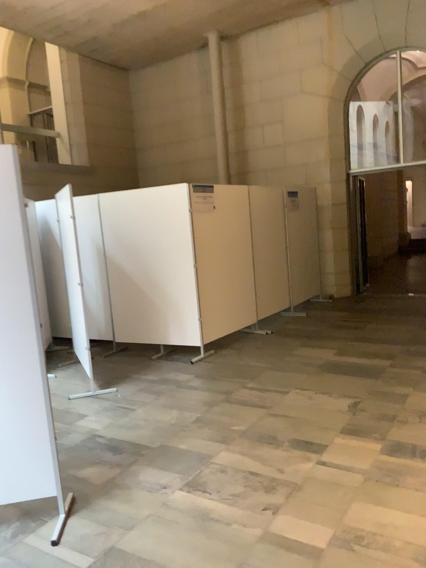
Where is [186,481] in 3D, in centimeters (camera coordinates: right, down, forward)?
(-16, 115, 273)

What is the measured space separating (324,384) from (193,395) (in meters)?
1.15

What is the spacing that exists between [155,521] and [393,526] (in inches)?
45.4

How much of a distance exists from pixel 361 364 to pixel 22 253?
3383 millimetres

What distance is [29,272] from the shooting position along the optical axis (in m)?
2.34

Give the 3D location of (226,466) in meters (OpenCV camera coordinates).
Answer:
(0.08, 1.12, 2.87)

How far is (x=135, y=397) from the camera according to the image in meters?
4.20

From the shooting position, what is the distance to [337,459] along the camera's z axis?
285 cm

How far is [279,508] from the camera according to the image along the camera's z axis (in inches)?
95.2

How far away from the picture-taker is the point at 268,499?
2.50m

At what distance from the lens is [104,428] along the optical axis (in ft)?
11.7

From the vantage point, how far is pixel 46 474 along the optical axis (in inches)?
97.6

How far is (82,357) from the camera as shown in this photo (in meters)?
4.25

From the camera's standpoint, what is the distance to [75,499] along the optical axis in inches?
104

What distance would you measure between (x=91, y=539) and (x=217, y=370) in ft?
8.51

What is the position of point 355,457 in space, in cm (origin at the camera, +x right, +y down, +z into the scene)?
(86, 106, 286)
